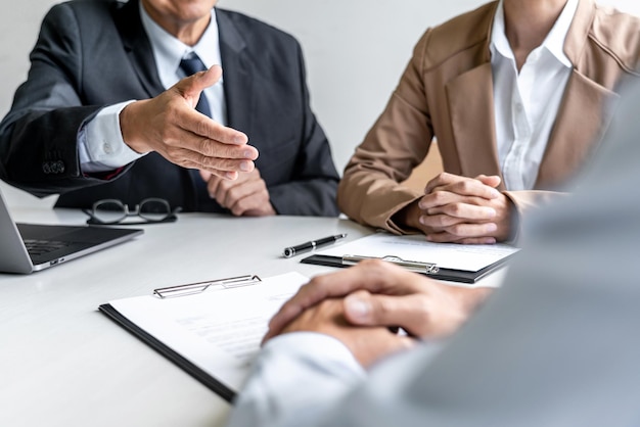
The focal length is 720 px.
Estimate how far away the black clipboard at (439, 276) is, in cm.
105.5
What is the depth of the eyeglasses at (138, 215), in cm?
172.8
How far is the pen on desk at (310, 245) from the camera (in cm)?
125.1
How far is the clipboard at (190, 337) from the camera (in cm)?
83.9
